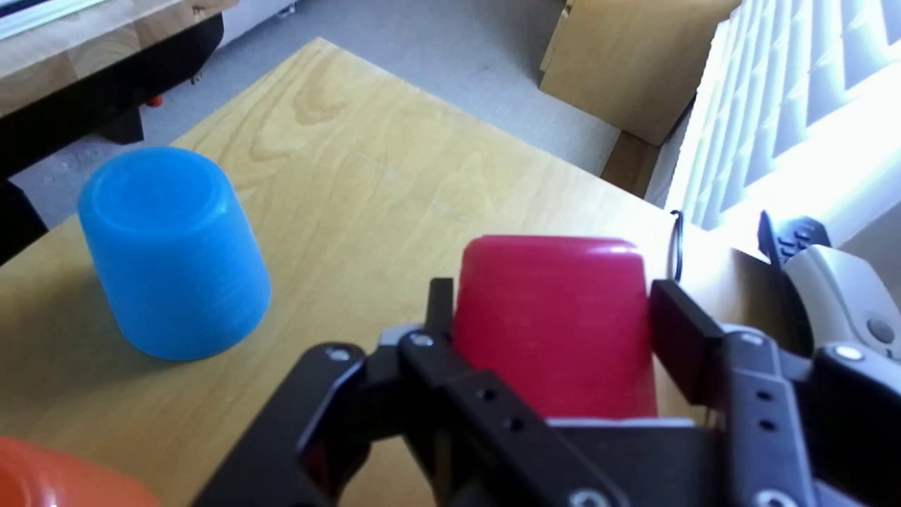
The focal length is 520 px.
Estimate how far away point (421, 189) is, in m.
0.36
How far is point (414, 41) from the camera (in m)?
1.90
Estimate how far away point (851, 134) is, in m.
0.43
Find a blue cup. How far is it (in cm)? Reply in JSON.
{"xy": [173, 248], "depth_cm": 20.6}
